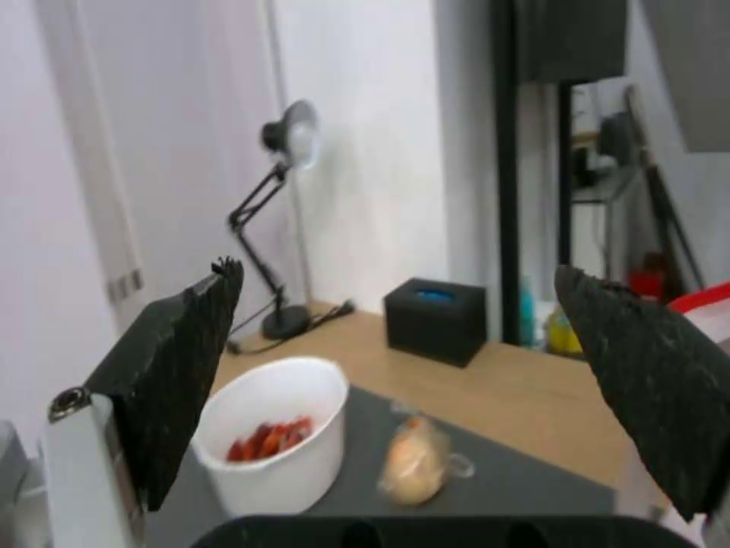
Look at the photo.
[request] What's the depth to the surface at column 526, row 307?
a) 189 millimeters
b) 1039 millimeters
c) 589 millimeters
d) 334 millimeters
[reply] b) 1039 millimeters
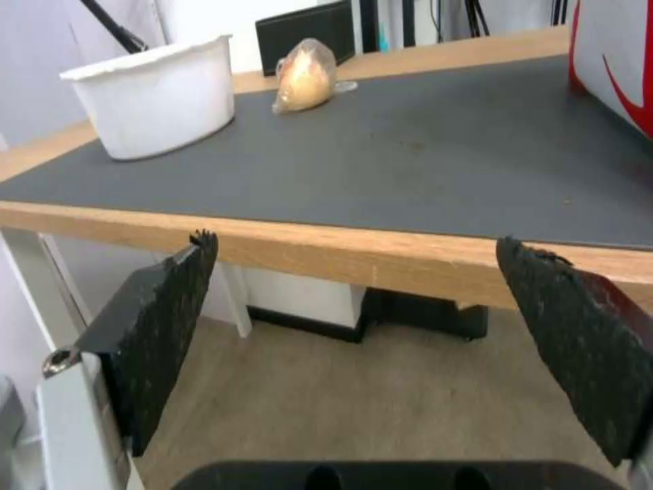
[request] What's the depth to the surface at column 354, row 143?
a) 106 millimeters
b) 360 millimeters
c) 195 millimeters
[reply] b) 360 millimeters
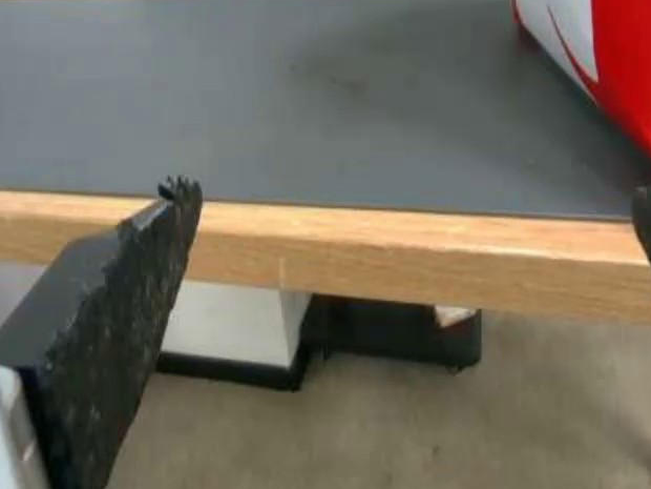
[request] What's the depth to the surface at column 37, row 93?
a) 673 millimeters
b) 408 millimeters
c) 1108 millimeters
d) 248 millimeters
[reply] b) 408 millimeters
